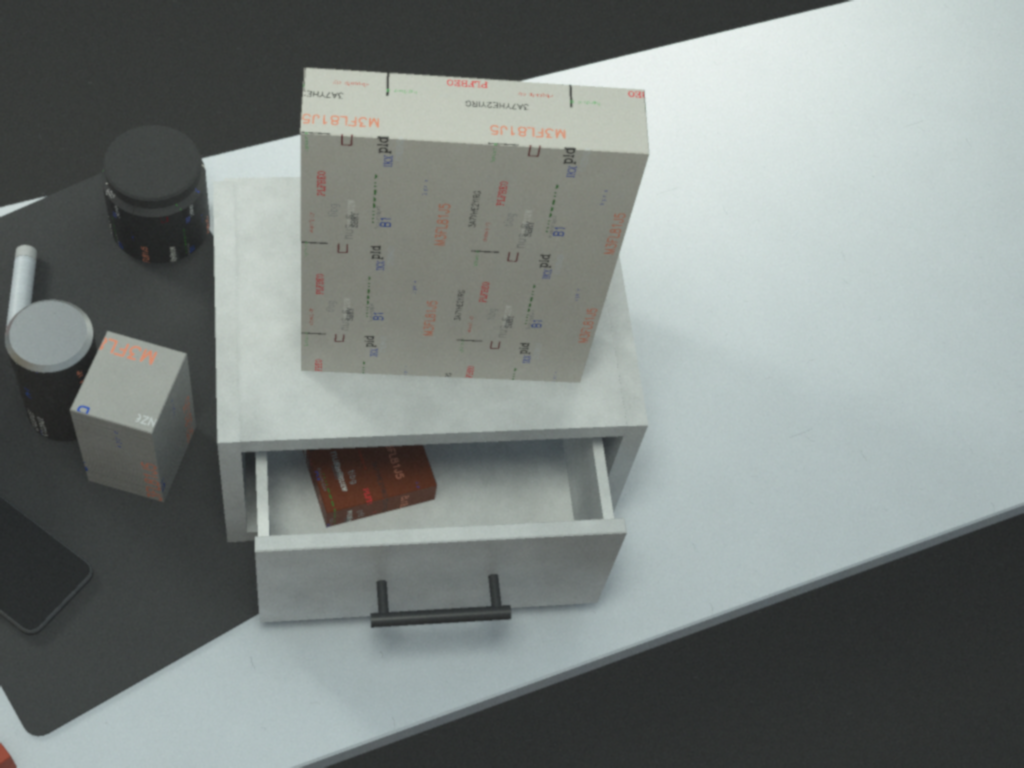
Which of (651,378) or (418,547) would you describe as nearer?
(418,547)

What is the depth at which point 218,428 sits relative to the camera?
1123 millimetres

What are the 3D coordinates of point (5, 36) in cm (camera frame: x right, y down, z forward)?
(-78.6, -53.9, 242.5)

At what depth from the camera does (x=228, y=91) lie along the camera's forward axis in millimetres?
2421

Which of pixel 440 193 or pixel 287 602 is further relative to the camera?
pixel 287 602

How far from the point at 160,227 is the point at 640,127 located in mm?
545

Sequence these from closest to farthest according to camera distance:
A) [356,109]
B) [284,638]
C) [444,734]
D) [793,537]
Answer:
[356,109] < [284,638] < [793,537] < [444,734]

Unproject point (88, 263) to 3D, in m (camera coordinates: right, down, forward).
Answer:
(-0.374, -0.107, 1.382)

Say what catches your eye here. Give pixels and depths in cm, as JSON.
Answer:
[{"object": "box", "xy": [461, 222], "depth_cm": 99.7}]

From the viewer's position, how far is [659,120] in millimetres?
1544

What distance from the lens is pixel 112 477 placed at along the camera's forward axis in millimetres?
1260

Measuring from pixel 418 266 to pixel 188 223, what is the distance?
38.8cm

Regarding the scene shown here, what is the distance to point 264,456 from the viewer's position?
1166 mm

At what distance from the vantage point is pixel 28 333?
1.20 meters

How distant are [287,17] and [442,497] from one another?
4.704 feet

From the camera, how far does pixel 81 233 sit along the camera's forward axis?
1.40 metres

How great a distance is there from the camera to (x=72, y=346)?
3.937 feet

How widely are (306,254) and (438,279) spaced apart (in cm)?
9.1
